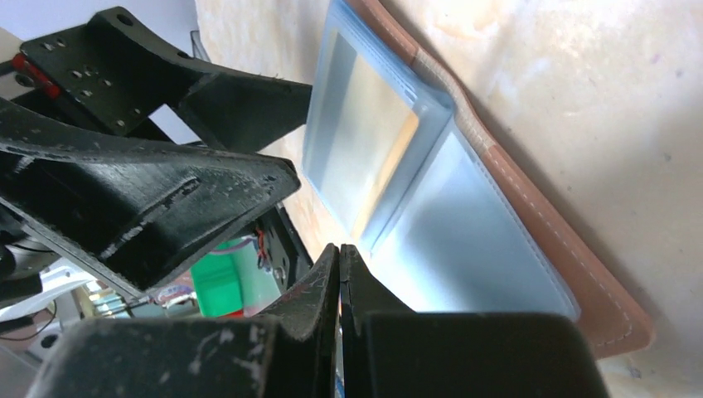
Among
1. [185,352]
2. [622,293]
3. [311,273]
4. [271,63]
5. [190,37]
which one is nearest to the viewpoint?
[185,352]

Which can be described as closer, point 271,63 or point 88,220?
point 88,220

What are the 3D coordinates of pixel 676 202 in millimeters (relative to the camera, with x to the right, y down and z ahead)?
(65, 0, 71)

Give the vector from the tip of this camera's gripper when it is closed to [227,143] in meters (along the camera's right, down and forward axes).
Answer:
(-0.068, -0.054, 0.058)

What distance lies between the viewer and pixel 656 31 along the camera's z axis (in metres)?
0.067

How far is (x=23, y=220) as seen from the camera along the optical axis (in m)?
0.124

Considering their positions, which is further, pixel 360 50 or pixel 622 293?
pixel 360 50

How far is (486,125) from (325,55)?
2.87 inches

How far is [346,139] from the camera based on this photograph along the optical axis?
0.152m

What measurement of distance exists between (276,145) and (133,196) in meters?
0.167

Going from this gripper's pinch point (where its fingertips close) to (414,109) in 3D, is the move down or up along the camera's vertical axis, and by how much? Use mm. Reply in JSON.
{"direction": "up", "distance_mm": 49}

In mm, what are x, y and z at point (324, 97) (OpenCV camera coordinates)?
(-12, -46, 157)

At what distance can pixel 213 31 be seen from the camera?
0.398 meters

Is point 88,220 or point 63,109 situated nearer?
point 88,220

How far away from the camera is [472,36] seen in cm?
10.3

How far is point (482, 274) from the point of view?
0.388ft

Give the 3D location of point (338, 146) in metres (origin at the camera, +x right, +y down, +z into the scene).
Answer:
(-0.006, -0.025, 0.160)

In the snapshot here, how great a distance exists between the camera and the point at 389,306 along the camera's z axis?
0.083m

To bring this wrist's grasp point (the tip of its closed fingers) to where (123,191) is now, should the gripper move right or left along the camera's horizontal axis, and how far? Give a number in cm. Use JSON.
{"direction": "left", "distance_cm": 7.9}

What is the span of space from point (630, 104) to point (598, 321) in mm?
53

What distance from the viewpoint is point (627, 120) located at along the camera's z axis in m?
0.075

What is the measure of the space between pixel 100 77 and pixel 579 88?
0.651 feet

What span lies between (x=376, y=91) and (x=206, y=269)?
0.659 metres

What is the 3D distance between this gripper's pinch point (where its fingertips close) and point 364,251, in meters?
0.031

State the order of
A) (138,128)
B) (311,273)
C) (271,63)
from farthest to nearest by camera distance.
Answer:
(271,63), (138,128), (311,273)

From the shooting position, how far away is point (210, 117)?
0.647 ft

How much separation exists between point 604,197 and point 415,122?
0.180 ft
